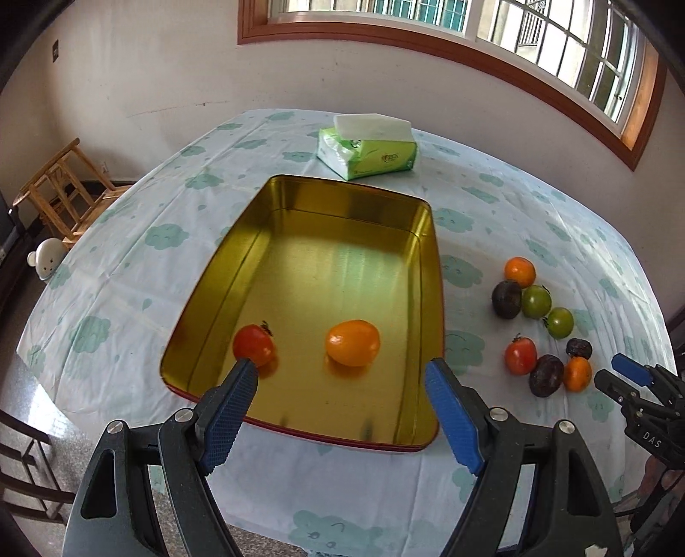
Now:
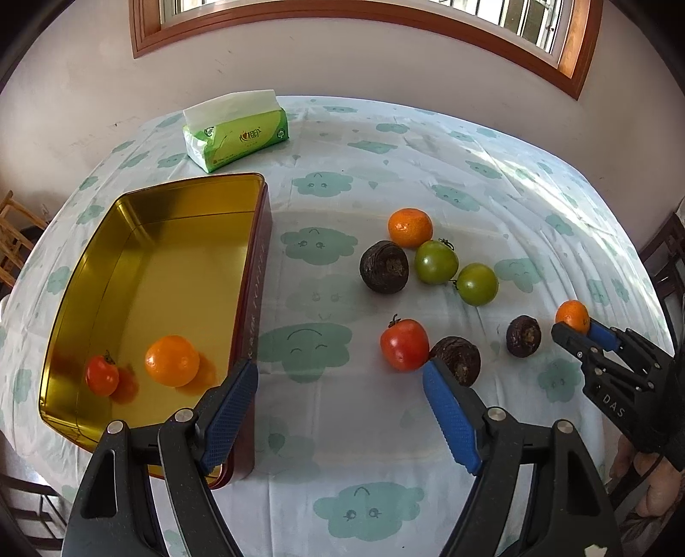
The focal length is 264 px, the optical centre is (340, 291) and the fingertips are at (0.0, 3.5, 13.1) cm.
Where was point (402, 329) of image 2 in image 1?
[523, 344]
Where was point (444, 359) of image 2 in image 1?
[544, 369]
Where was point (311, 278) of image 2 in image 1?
[455, 296]
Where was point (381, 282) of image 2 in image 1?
[507, 309]
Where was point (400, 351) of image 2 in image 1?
[520, 360]
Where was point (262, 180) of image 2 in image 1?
[428, 207]
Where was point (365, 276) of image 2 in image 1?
[497, 302]
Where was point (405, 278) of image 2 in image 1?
[519, 309]
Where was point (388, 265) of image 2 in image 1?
[512, 297]
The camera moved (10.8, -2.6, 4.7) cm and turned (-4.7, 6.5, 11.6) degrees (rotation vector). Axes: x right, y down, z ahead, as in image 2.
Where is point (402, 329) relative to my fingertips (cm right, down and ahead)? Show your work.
Same point in image 1: (523, 344)
Lens distortion: too large to triangulate
Estimated depth ≈ 16.4 cm
Right of the camera = (x − centre x) × depth / focal length = (402 − 340) × 16.4 / 264 = 3.9 cm
Down from the camera = (y − centre y) × depth / focal length = (329 − 291) × 16.4 / 264 = 2.4 cm
Offset = (right, down, depth) − fingertips = (3.9, 2.4, 16.4) − (0.0, 3.5, 13.1) = (3.9, -1.1, 3.3) cm
Would the fingertips close on that exact spot? no
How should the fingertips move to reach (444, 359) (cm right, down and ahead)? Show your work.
Same point in image 1: (544, 369)
Lens distortion: too large to triangulate
Estimated depth ≈ 15.6 cm
Right of the camera ≈ 6.6 cm
Down from the camera ≈ 4.4 cm
Offset = (right, down, depth) − fingertips = (6.6, 4.4, 15.6) − (0.0, 3.5, 13.1) = (6.6, 0.9, 2.5) cm
Would the fingertips close on that exact spot? no
